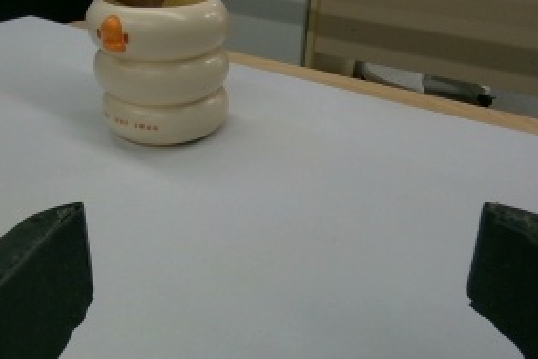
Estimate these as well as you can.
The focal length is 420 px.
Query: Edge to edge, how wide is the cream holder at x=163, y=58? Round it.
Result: About 10cm.
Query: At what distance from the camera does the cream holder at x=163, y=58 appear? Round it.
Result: Approximately 28cm.
